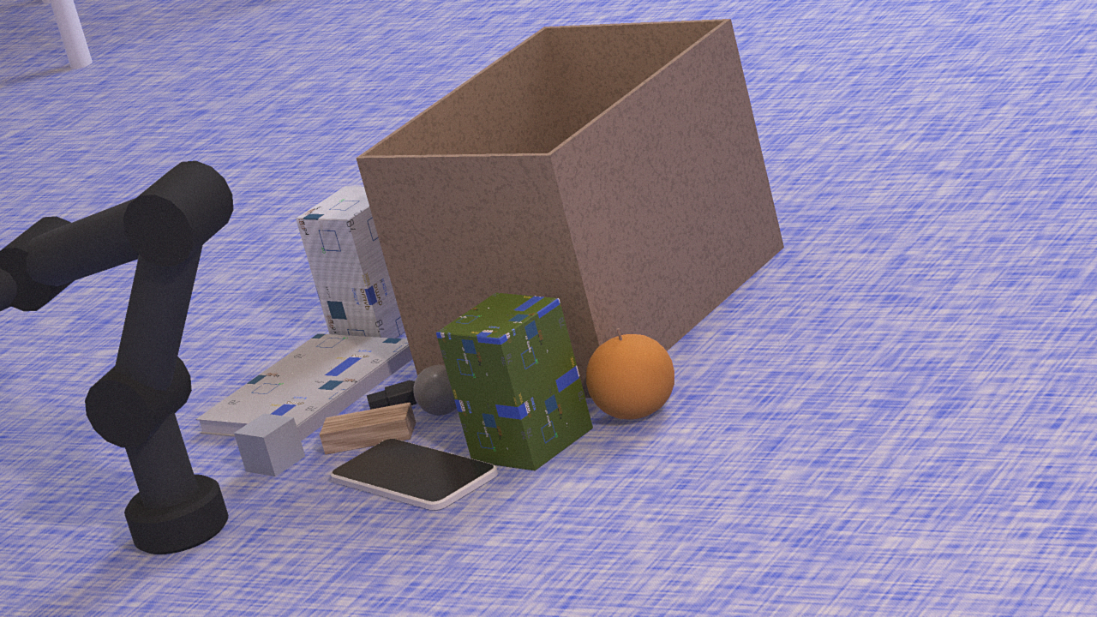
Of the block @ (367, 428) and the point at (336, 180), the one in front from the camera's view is the block @ (367, 428).
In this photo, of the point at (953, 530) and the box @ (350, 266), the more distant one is the box @ (350, 266).
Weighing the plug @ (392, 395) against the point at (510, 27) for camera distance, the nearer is the plug @ (392, 395).
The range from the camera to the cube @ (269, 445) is 9 feet.
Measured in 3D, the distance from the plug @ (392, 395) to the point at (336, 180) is 2 feet.
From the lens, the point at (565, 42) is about 9 feet away.
